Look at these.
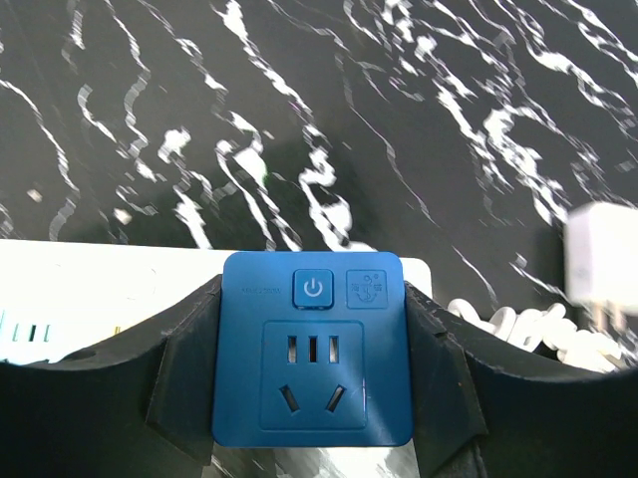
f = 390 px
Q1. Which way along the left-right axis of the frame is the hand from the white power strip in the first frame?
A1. Right

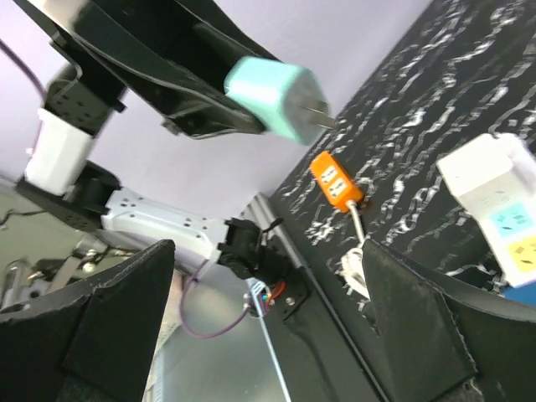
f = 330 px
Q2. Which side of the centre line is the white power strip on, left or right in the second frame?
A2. Right

